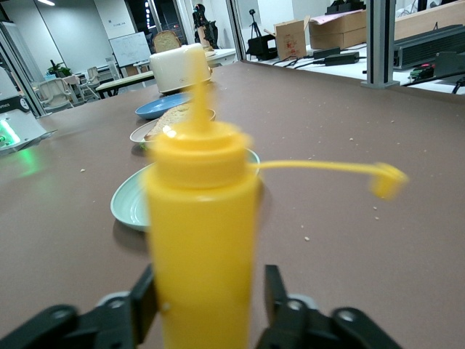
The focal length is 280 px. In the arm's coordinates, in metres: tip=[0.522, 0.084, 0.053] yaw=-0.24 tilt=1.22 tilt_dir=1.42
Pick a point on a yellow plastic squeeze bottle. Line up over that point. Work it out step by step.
Yellow plastic squeeze bottle: at (202, 187)
Spot straight below the gripper: (238, 338)
Error right in the picture ≈ 0.016 m (measured in the arm's xy plane; from this camera angle, the point appears left of the landing spot)
Error up in the picture ≈ -0.028 m (measured in the arm's xy plane; from this camera angle, the point appears above the landing spot)
Picture right, in the arm's axes = (cos(yaw), sin(yaw)) = (cos(-0.24), sin(-0.24)) = (0.971, -0.238)
Picture up, in the arm's axes = (-sin(yaw), cos(yaw)) = (0.238, 0.971)
Move = error right * picture right + error up * picture up = 0.016 * (0.971, -0.238) + (-0.028) * (0.238, 0.971) = (0.009, -0.031) m
Target = tip + move = (0.522, 0.084) + (0.009, -0.031) = (0.531, 0.053) m
Length of the move = sqrt(0.009^2 + (-0.031)^2) = 0.032 m
Lined up already (within 0.02 m)? 0.032 >= 0.02, so no
